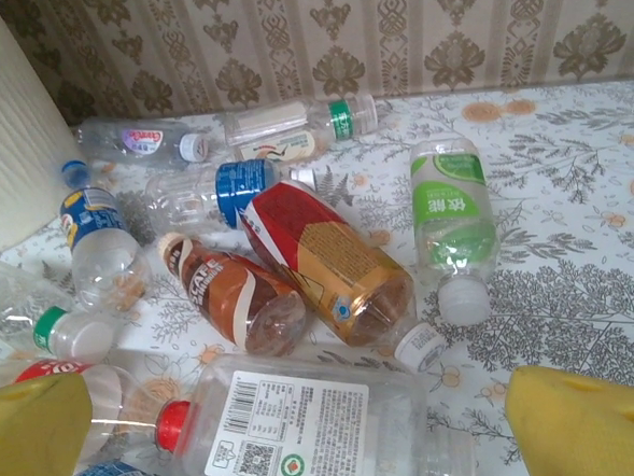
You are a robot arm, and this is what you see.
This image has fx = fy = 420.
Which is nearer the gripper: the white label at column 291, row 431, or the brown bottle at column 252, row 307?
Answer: The white label
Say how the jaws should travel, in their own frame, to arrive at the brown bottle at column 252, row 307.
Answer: Left 2.7 cm, then down 9.4 cm, then forward 16.3 cm
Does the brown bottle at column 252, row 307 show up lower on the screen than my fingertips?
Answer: No
